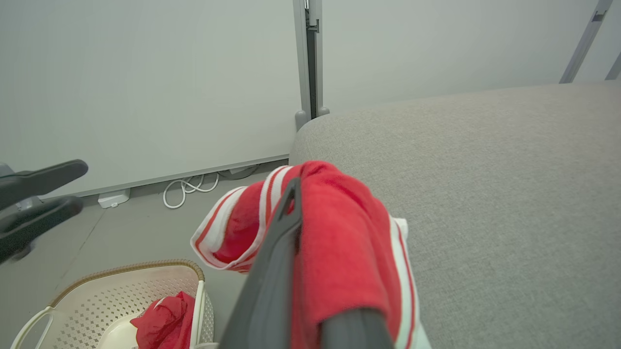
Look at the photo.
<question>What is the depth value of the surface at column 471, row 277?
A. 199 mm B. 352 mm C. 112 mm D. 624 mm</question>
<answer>A</answer>
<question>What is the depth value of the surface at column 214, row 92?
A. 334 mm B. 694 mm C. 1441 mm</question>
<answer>B</answer>
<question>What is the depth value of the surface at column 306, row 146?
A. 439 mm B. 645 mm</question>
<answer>A</answer>
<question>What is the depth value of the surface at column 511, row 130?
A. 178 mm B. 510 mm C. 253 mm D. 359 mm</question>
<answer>D</answer>
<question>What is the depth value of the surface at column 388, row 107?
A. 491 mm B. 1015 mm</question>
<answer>A</answer>
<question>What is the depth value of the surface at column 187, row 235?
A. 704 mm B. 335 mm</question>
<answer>A</answer>
